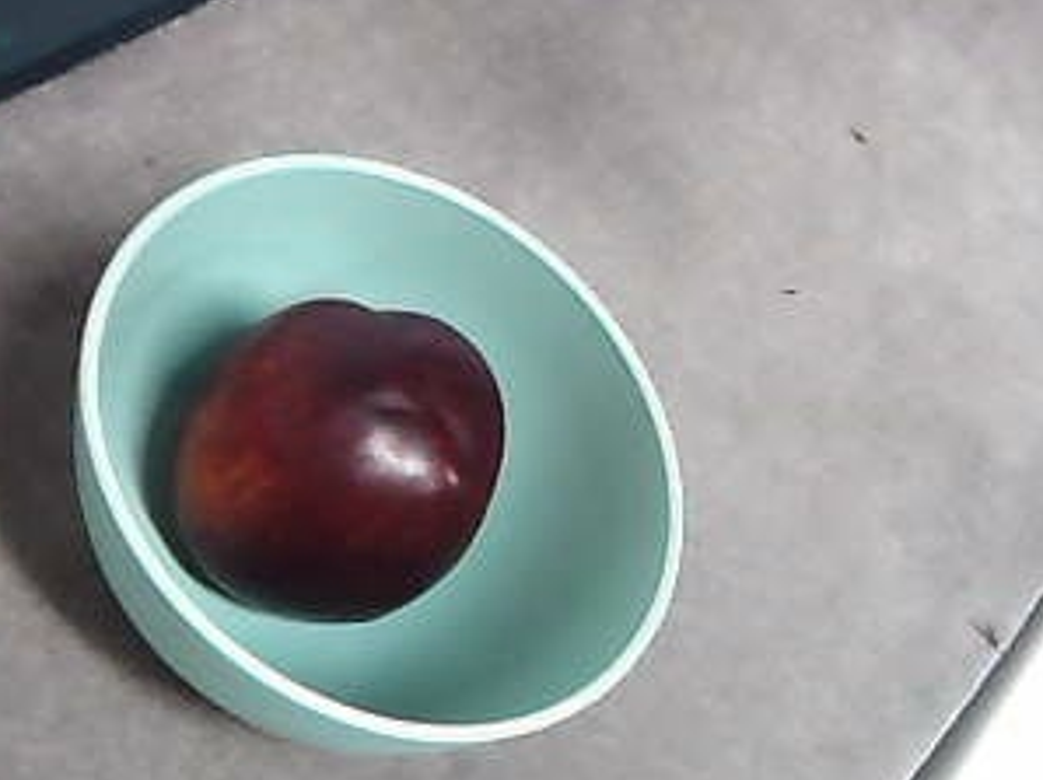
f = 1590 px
- Which is more compact in actual size, the red apple or the bowl seen at <547, 613>?
A: the red apple
B: the bowl
- A
- The red apple doesn't move. Which way, right or left, does the bowl seen at <547, 613> need to travel in the image to reach it?
A: left
B: right
- A
- With respect to the image's vertical axis, is the red apple displaced down or up from the bowl seen at <547, 613>?
A: down
B: up
- B
